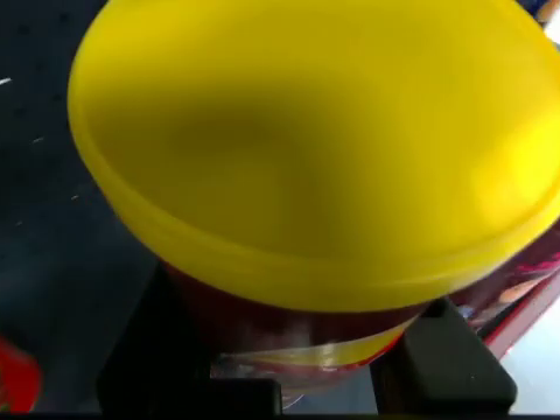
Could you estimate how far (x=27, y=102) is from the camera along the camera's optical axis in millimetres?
236

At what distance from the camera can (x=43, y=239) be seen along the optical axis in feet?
0.980

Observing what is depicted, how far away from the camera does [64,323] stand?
0.276m

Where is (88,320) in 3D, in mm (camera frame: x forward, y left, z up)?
(279, 148, -85)

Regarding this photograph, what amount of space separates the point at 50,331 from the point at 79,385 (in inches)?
2.02

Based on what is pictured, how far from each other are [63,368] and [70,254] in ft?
0.320

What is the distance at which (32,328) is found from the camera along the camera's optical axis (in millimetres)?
273

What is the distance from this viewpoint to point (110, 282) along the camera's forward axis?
0.300 metres

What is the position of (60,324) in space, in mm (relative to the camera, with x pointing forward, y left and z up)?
(275, 169, -88)

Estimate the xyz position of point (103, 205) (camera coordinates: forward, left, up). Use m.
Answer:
(0.322, 0.156, 0.003)

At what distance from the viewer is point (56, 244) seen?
0.308 meters

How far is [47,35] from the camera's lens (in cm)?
22.2

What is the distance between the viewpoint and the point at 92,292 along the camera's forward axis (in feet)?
0.964

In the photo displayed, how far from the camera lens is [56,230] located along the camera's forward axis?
0.302m
